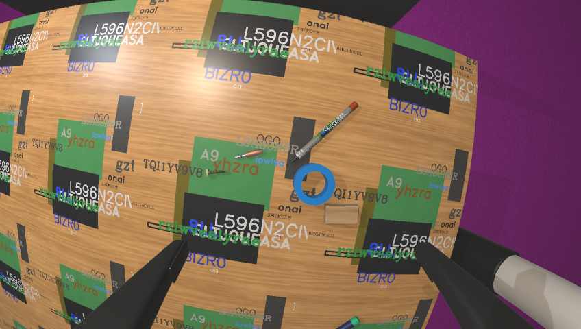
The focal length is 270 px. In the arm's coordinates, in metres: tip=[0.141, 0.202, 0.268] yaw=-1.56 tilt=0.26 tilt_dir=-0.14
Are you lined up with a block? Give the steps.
Block: pixel (340, 214)
Where the gripper would land: (284, 182)
Gap right in the picture ≈ 0.069 m
Gap up in the picture ≈ -0.035 m
Picture right, in the arm's axes = (cos(yaw), sin(yaw)) = (cos(-1.56), sin(-1.56)) = (0.011, -1.000)
Picture up, in the arm's axes = (-sin(yaw), cos(yaw)) = (1.000, 0.011)
Move = gap right × picture right + gap up × picture up = 0.069 × (0.011, -1.000) + (-0.035) × (1.000, 0.011) = (-0.034, -0.069) m
Target = tip + move = (0.141, 0.202) + (-0.034, -0.069) = (0.107, 0.133) m
Length of the move = √((-0.034)² + (-0.069)²) = 0.077 m
Lined up (within 0.02 m)? 0.077 ≥ 0.02, so no
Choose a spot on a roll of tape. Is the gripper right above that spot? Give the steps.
Roll of tape: pixel (325, 190)
Where the gripper would land: (284, 182)
Gap right in the picture ≈ 0.049 m
Gap up in the picture ≈ -0.007 m
Picture right, in the arm's axes = (cos(yaw), sin(yaw)) = (cos(-1.56), sin(-1.56)) = (0.011, -1.000)
Picture up, in the arm's axes = (-sin(yaw), cos(yaw)) = (1.000, 0.011)
Move = gap right × picture right + gap up × picture up = 0.049 × (0.011, -1.000) + (-0.007) × (1.000, 0.011) = (-0.006, -0.049) m
Target = tip + move = (0.141, 0.202) + (-0.006, -0.049) = (0.135, 0.153) m
Length of the move = √((-0.006)² + (-0.049)²) = 0.049 m
Lined up (within 0.02 m)? 0.049 ≥ 0.02, so no
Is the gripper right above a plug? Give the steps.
Plug: pixel (250, 153)
Where the gripper would land: (284, 182)
Gap right in the picture ≈ -0.043 m
Gap up in the picture ≈ 0.034 m
Picture right, in the arm's axes = (cos(yaw), sin(yaw)) = (cos(-1.56), sin(-1.56)) = (0.011, -1.000)
Picture up, in the arm's axes = (-sin(yaw), cos(yaw)) = (1.000, 0.011)
Move = gap right × picture right + gap up × picture up = -0.043 × (0.011, -1.000) + 0.034 × (1.000, 0.011) = (0.034, 0.043) m
Target = tip + move = (0.141, 0.202) + (0.034, 0.043) = (0.175, 0.245) m
Length of the move = √(0.034² + 0.043²) = 0.055 m
Lined up (within 0.02 m)? 0.055 ≥ 0.02, so no
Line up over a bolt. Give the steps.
Bolt: pixel (213, 172)
Where the gripper would land: (284, 182)
Gap right in the picture ≈ -0.087 m
Gap up in the picture ≈ 0.011 m
Picture right, in the arm's axes = (cos(yaw), sin(yaw)) = (cos(-1.56), sin(-1.56)) = (0.011, -1.000)
Picture up, in the arm's axes = (-sin(yaw), cos(yaw)) = (1.000, 0.011)
Move = gap right × picture right + gap up × picture up = -0.087 × (0.011, -1.000) + 0.011 × (1.000, 0.011) = (0.010, 0.087) m
Target = tip + move = (0.141, 0.202) + (0.010, 0.087) = (0.151, 0.289) m
Length of the move = √(0.010² + 0.087²) = 0.088 m
Lined up before the move (within 0.02 m)? 0.088 ≥ 0.02, so no
